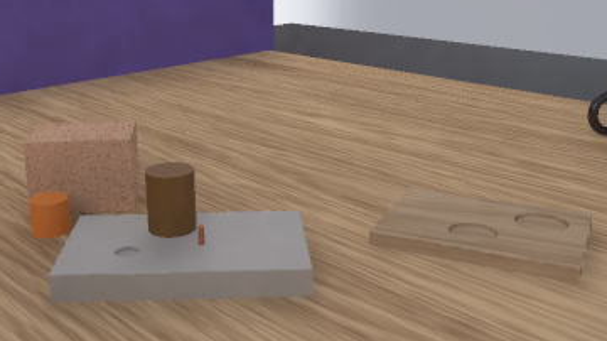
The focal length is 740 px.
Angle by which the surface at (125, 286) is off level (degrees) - 90 degrees
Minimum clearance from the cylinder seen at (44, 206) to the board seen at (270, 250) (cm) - 2 cm
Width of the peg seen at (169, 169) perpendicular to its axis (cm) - 4 cm
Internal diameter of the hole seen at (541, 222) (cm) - 4 cm
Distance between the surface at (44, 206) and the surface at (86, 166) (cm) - 6 cm
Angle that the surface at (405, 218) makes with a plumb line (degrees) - 90 degrees
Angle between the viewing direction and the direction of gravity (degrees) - 71 degrees
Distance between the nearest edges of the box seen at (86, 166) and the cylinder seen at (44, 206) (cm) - 2 cm
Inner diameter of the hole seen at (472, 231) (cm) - 4 cm
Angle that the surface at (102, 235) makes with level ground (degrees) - 0 degrees
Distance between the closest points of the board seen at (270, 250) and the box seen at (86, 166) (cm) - 5 cm
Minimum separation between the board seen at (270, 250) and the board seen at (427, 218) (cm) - 5 cm
